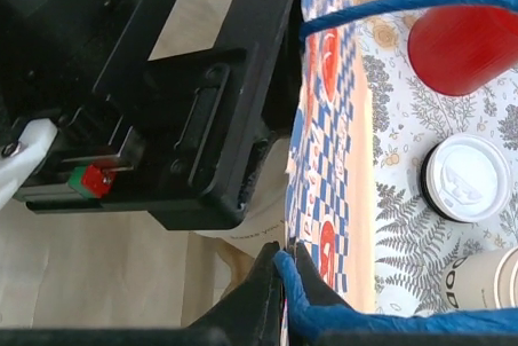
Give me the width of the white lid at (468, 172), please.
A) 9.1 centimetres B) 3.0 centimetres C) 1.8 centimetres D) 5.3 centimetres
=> A)
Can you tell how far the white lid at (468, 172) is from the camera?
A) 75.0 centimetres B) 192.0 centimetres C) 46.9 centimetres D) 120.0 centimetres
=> C)
